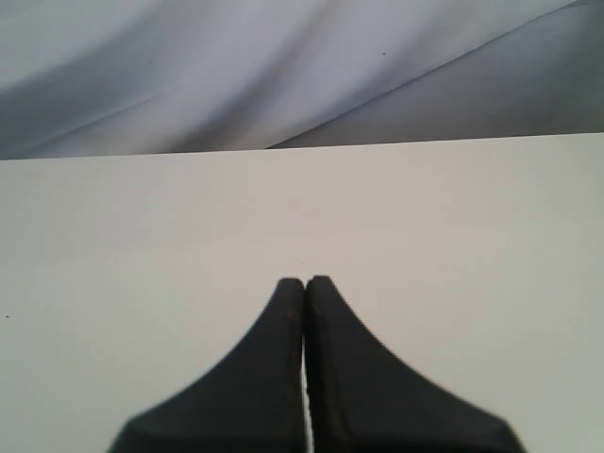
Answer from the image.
What is the depth value of the point at (x=75, y=168)?
about 660 mm
Okay, the point at (x=250, y=408) versus the point at (x=345, y=73): which one's closer to the camera?
the point at (x=250, y=408)
closest to cam between the point at (x=360, y=365) and the point at (x=38, y=310)?
the point at (x=360, y=365)
Is the distance from the camera to the point at (x=574, y=435) smaller than the distance from the camera to the point at (x=383, y=94)? (Y/N)
Y
Roughly how far is the point at (x=574, y=435) from the point at (x=360, y=365) in the actual scene?
about 290 mm
